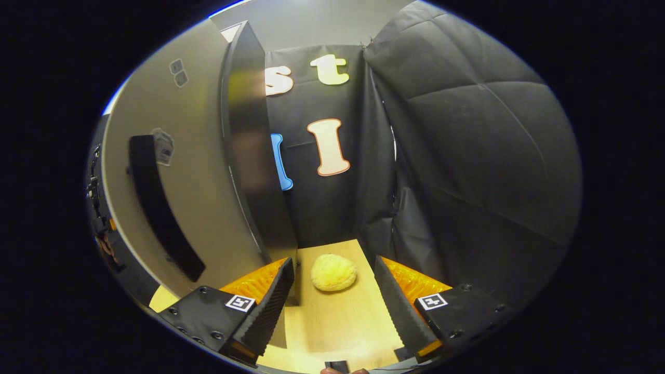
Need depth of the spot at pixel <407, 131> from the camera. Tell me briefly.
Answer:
Estimated at 0.577 m.
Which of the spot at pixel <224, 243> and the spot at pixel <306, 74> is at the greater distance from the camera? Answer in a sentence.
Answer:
The spot at pixel <306, 74> is the farther one.
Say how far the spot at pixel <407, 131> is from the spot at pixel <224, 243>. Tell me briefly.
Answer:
Best guess: 0.692 m.
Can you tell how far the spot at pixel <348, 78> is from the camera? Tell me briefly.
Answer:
Around 0.658 m.
